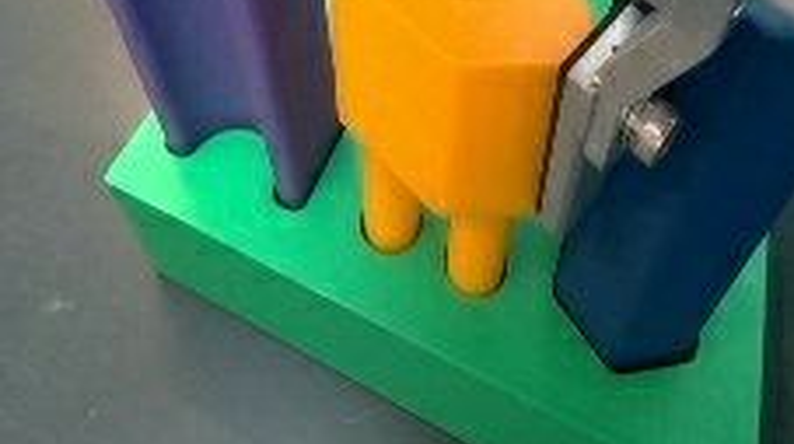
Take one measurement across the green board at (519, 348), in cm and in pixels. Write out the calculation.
True size: about 22.9 cm
Edge pixels: (147, 251), (756, 411)
Apparent size = sqrt((756 - 147)^2 + (411 - 251)^2) = 630 px
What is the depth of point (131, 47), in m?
0.177
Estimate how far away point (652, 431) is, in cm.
16.2
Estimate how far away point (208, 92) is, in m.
0.199
